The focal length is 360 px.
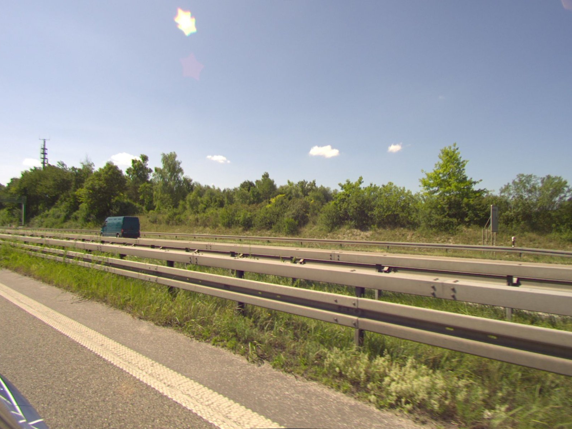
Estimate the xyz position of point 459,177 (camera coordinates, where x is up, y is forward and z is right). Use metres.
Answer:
(3.09, 30.50, 14.94)

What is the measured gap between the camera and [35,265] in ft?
32.4

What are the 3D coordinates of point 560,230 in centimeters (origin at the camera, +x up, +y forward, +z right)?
(-111, 2489, 1934)

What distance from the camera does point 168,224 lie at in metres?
59.6

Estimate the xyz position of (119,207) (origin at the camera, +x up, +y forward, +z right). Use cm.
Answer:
(121, 6863, -3178)

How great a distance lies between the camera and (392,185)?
1388 inches

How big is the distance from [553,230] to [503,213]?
338 centimetres

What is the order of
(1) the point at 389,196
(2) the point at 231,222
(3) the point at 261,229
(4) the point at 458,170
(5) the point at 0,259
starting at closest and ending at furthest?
1. (5) the point at 0,259
2. (4) the point at 458,170
3. (1) the point at 389,196
4. (3) the point at 261,229
5. (2) the point at 231,222

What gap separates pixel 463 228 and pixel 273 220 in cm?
2161

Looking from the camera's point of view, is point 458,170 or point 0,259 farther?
point 458,170

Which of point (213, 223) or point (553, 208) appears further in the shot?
point (213, 223)

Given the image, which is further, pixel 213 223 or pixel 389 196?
pixel 213 223

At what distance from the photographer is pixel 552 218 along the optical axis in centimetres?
2641

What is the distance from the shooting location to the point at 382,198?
114 feet

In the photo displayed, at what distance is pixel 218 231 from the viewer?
49.4 m

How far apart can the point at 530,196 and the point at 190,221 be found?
44.1m

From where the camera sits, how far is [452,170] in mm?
30892

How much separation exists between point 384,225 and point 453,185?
7.22 m

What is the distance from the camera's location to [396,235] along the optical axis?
105 feet

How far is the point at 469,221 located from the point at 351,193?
1122cm

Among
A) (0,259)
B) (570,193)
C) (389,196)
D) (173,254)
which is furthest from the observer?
(389,196)

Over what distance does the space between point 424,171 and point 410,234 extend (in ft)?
19.7

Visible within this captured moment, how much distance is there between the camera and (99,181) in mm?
74395
